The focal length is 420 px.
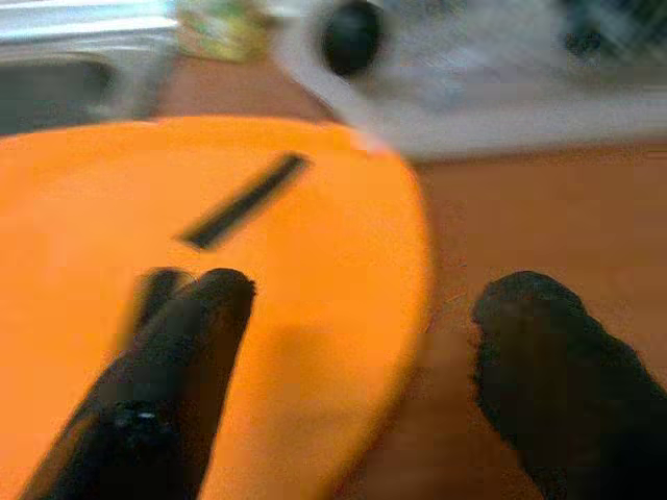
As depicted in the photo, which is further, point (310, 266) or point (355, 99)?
point (355, 99)

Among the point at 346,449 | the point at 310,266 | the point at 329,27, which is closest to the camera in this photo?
the point at 346,449

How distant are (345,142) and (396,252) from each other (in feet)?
0.27

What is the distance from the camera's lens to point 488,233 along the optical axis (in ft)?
0.63

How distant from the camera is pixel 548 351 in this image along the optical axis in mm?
72

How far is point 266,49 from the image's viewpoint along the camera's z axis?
1.259 ft

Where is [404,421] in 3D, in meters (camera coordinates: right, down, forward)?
(0.022, 0.053, 0.127)

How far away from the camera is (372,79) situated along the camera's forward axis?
0.26 meters

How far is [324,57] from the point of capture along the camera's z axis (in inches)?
10.16

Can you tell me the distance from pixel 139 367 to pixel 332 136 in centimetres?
18.4

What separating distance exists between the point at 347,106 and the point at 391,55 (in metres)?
0.06

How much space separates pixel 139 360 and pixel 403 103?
22.9 centimetres

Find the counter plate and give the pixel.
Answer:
(262, 293)

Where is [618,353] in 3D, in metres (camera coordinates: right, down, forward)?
(0.046, 0.017, 0.067)

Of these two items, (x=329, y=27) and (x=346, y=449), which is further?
(x=329, y=27)

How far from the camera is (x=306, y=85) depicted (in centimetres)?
27.6

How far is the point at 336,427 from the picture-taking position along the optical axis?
117 millimetres

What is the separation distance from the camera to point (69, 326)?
0.15 metres
